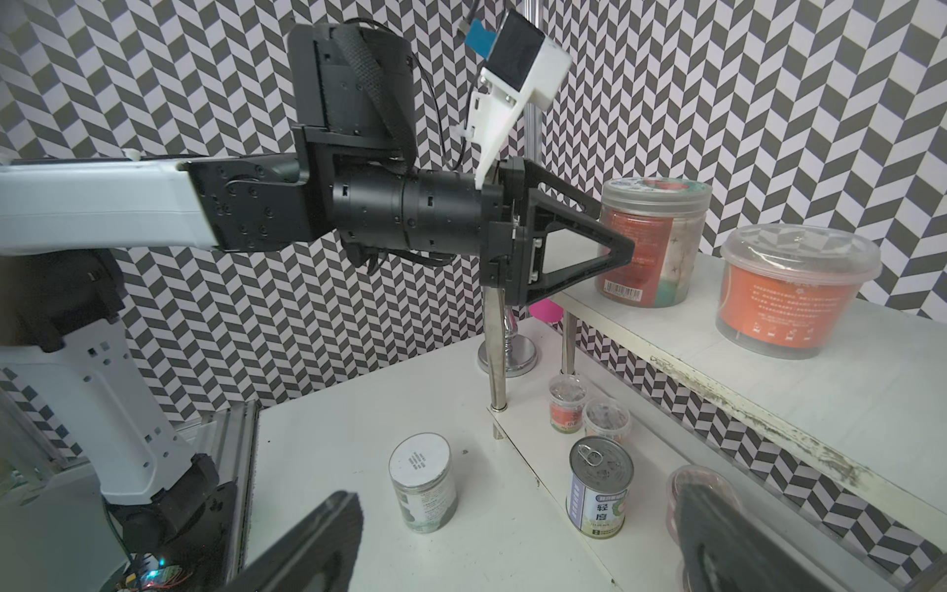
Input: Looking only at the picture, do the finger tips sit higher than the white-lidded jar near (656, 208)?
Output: no
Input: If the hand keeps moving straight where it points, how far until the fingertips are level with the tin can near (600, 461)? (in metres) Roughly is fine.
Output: 0.22 m
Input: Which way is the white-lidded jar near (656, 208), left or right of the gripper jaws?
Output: right
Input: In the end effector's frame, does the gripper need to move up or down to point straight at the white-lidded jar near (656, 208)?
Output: up
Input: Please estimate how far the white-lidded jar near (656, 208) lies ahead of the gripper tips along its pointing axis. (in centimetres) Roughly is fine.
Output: 19 cm
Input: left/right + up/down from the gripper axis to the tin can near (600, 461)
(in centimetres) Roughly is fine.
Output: right 12 cm; down 24 cm
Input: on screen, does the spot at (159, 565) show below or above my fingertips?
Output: below
